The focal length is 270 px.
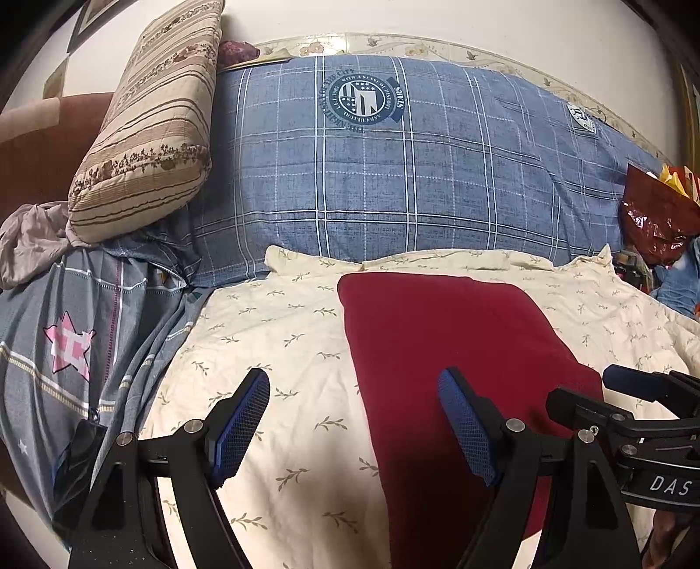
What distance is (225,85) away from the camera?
341 mm

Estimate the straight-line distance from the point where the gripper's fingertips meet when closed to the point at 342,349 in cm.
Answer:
10.5

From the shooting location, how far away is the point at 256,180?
0.367 meters

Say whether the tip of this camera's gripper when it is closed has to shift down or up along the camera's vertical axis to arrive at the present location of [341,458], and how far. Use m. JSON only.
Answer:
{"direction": "down", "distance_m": 0.071}

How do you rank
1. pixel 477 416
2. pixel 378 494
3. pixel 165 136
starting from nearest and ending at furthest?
pixel 477 416 < pixel 378 494 < pixel 165 136

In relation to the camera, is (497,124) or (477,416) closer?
(477,416)

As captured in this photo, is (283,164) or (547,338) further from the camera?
(283,164)

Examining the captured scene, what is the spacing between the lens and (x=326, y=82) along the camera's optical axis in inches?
13.25

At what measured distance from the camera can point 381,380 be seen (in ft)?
0.441

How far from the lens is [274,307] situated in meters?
0.283

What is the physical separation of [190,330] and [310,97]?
0.381m

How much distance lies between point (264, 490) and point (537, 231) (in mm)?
521

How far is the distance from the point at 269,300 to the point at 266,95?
0.347m

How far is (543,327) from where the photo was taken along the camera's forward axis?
0.515 feet

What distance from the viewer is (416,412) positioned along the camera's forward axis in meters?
0.118

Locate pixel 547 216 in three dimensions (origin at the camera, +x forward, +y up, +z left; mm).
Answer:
(380, 148, -358)

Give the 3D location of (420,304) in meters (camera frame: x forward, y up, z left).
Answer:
(0.188, -0.005, -0.049)

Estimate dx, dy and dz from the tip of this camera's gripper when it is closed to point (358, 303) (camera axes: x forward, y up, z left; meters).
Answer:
(0.061, 0.030, -0.005)

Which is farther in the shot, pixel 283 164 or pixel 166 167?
pixel 283 164

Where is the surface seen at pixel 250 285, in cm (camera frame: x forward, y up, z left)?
(33.9, 1.6, 13.2)

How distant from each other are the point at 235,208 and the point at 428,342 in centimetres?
35.3

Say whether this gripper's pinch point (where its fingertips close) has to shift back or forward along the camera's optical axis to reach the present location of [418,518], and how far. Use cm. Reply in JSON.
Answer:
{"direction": "back", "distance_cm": 5.1}

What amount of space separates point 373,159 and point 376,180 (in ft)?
0.106

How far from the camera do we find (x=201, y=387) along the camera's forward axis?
0.626 ft

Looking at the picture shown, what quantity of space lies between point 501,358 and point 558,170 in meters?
0.472

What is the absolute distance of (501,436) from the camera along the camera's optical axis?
0.065 m

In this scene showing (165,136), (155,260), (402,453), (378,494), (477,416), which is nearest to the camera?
(477,416)
